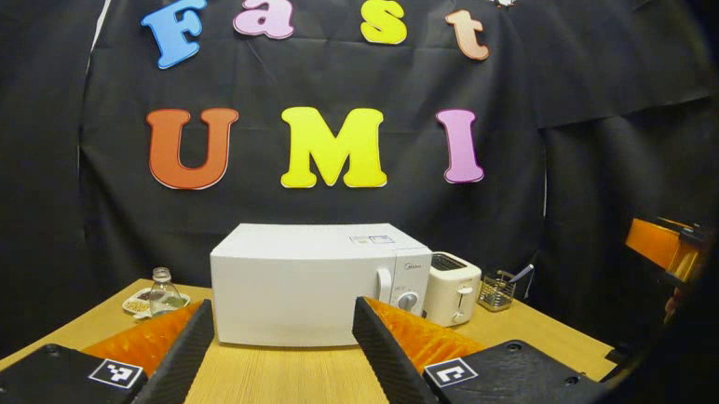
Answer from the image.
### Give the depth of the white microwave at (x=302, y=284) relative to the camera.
0.490 metres

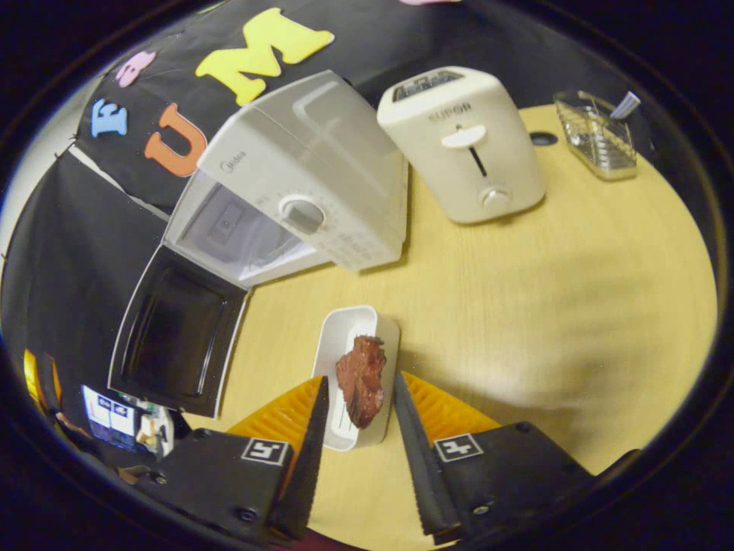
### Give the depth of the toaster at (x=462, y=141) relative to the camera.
0.155 metres

